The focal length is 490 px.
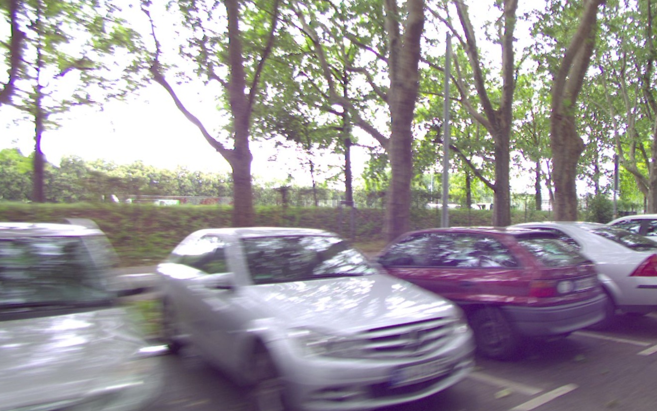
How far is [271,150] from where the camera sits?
2798 cm

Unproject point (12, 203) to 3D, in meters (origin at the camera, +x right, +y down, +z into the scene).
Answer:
(-10.51, -0.06, 17.50)

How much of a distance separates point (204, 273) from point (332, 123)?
1119 inches

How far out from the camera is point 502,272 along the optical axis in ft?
16.8

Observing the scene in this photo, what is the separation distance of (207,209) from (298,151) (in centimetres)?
903

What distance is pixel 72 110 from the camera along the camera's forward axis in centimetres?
2215

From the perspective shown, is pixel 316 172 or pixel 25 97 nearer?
pixel 25 97

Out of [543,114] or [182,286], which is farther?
[543,114]

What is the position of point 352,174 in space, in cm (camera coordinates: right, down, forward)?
(174, -209, 3407)

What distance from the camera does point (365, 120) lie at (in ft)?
68.3

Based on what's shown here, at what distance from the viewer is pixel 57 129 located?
23.0m

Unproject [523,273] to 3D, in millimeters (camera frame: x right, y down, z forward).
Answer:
(2020, 675, 4929)

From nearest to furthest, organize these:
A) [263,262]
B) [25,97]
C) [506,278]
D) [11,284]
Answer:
[11,284] < [506,278] < [263,262] < [25,97]

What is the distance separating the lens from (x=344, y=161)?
33026mm

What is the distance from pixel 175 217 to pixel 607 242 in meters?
16.0

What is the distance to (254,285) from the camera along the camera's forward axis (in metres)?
6.31

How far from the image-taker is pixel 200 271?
16.9ft

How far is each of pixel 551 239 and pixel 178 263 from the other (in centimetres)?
451

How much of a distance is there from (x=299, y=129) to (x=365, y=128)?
8.67 meters

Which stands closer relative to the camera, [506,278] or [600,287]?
[506,278]

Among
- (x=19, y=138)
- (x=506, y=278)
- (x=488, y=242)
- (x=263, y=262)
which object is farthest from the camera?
(x=19, y=138)

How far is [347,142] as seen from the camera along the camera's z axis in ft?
109

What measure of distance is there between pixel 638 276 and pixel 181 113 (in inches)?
560
